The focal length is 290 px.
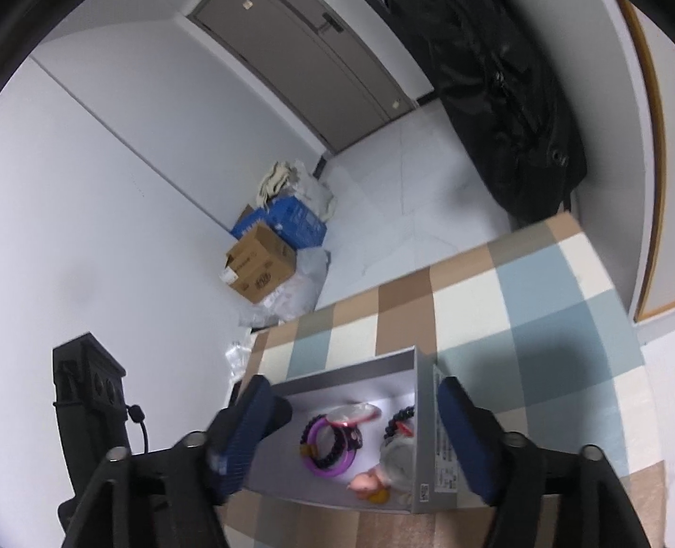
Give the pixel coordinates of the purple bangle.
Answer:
(331, 448)

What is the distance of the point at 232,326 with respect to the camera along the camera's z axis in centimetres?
122.7

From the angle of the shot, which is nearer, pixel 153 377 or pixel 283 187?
pixel 153 377

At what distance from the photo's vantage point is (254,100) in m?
2.003

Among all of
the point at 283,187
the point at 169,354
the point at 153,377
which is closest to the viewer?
the point at 153,377

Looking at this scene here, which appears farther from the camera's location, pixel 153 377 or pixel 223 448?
pixel 153 377

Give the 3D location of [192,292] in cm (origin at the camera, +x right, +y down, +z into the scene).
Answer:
(-61.8, 6.5, 113.3)

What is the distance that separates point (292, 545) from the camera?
0.172 m

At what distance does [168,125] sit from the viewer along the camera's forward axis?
126.6cm

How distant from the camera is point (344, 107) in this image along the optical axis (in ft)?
7.117

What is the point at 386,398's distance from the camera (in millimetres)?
222

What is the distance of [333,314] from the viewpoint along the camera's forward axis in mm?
350

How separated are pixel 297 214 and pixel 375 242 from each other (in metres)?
0.444

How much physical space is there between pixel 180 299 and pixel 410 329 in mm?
1085

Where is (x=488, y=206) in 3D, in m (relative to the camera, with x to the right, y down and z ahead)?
(0.517, -0.247, 0.894)

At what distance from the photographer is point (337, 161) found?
2347 millimetres

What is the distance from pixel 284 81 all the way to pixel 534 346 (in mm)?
2582

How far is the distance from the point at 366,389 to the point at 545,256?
187 millimetres
